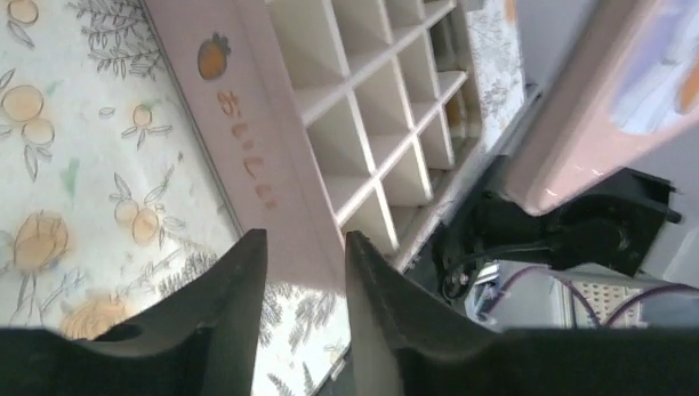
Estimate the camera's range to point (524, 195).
14.7cm
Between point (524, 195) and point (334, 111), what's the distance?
9.2cm
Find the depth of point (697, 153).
66.1cm
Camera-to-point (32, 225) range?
14.9cm
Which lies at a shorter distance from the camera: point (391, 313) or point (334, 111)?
point (391, 313)
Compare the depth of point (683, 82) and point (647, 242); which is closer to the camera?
point (683, 82)
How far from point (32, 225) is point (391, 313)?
12.6cm
